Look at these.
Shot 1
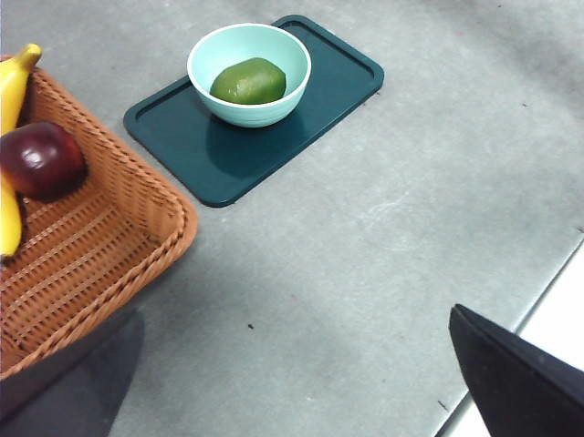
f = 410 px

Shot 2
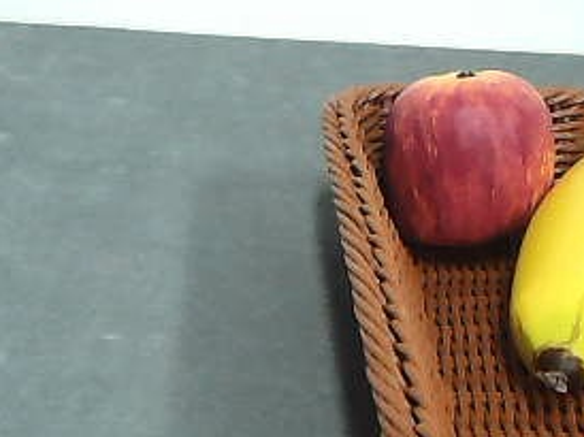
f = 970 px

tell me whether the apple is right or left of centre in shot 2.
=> Right
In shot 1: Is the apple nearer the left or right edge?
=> Left
